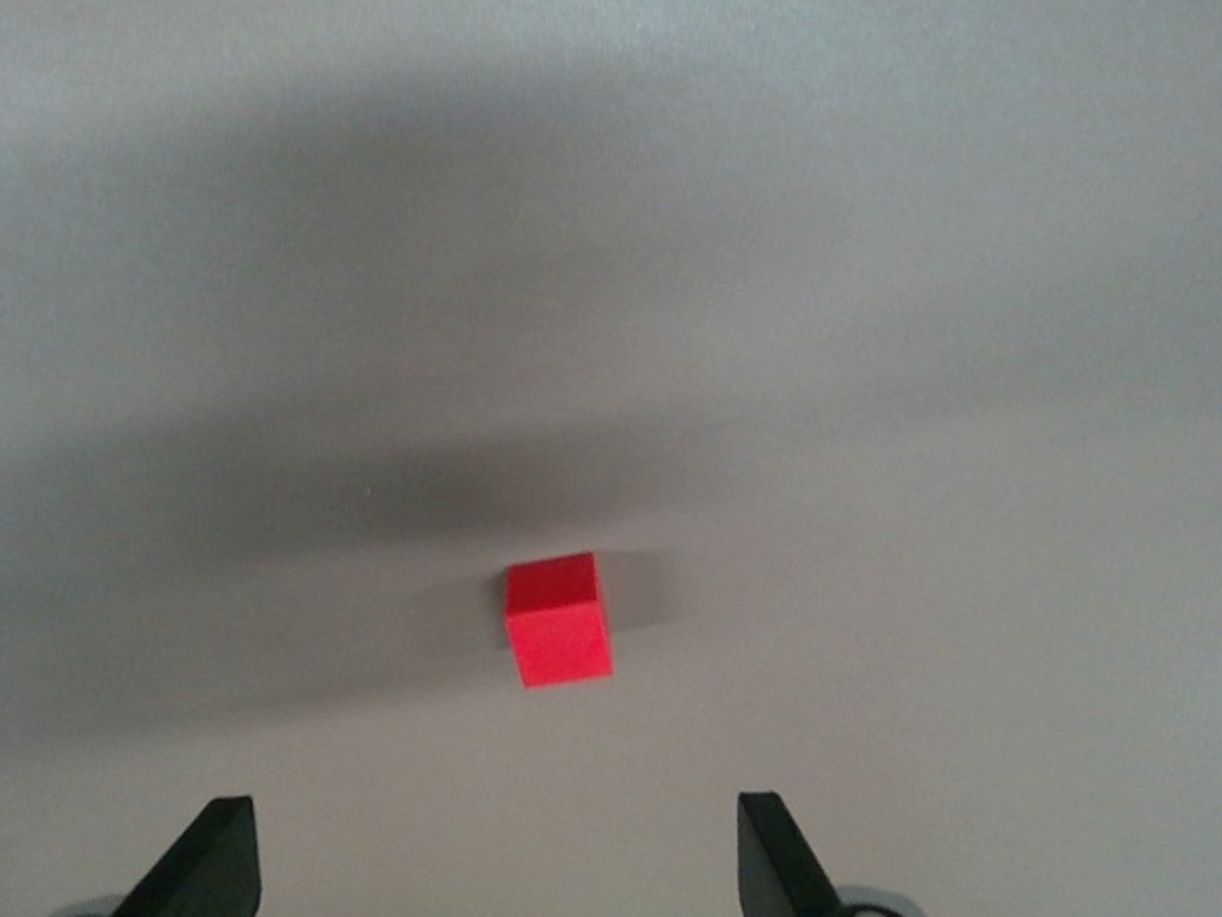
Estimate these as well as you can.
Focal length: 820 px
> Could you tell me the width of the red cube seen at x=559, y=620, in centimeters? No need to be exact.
~4 cm
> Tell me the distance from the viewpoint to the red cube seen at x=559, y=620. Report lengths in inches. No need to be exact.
~12 in
